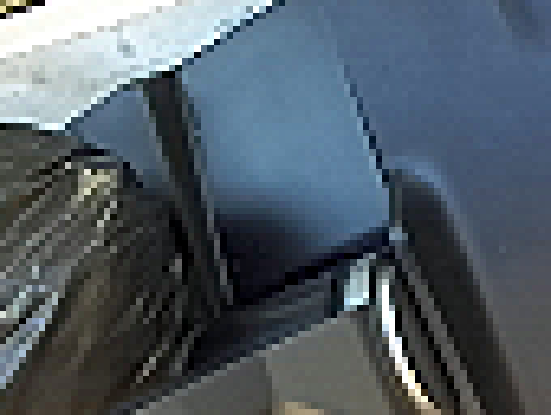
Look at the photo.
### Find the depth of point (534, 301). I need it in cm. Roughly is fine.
About 36cm.

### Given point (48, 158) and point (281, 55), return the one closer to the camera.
Point (48, 158) is closer.

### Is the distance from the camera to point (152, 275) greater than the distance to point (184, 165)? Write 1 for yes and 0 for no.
0

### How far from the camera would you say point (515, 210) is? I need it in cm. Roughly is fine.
About 38cm from the camera.

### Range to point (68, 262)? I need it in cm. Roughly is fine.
Somewhere near 38cm.

